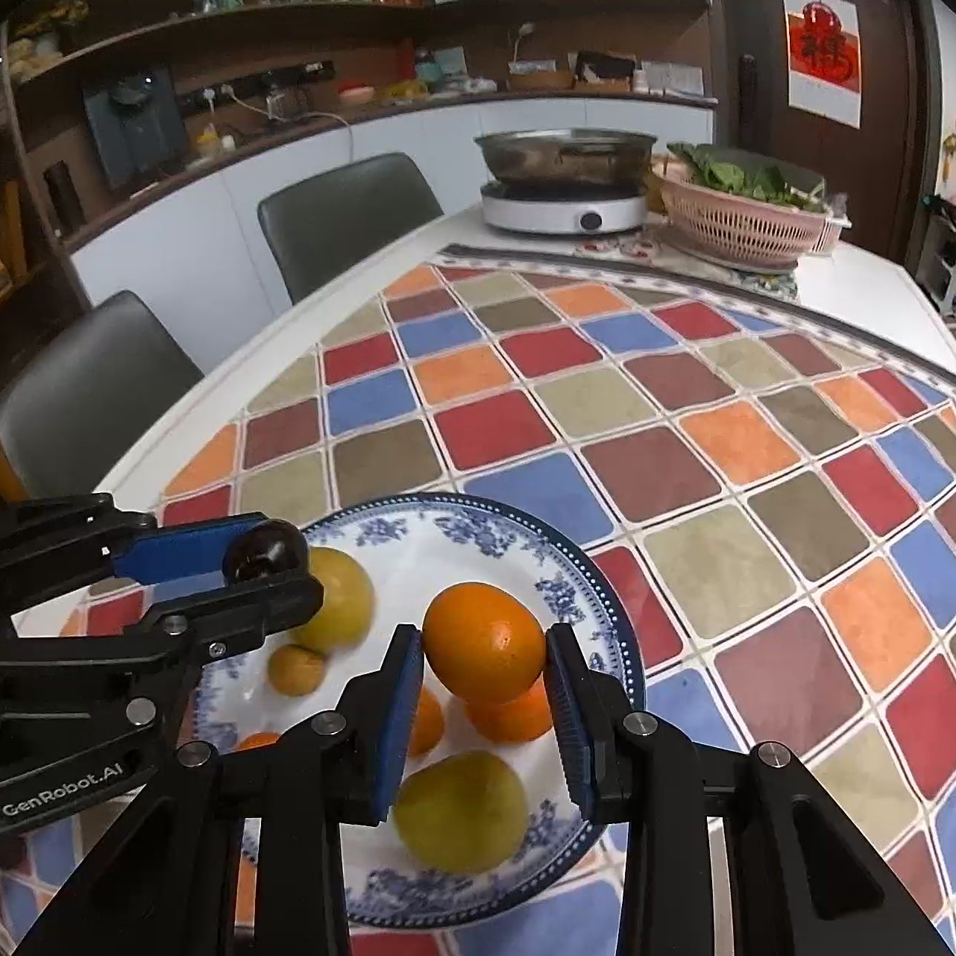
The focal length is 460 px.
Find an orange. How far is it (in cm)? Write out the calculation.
Location: (482, 640)
Opposite edges: (430, 604), (532, 683)
Apparent size = sqrt((532 - 430)^2 + (683 - 604)^2) = 129 px
Physical size ≈ 3.3 cm
Depth = focal length * physical size / apparent size = 460 * 3.3 / 129 = 11.8 cm
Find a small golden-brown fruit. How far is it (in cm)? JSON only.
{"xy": [295, 671], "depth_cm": 18.8}
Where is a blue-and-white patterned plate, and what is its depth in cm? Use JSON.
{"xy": [415, 543], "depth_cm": 24.3}
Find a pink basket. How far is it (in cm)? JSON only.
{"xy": [738, 230], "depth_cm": 38.5}
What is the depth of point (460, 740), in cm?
17.9
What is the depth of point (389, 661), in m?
0.099
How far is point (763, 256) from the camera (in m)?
0.405
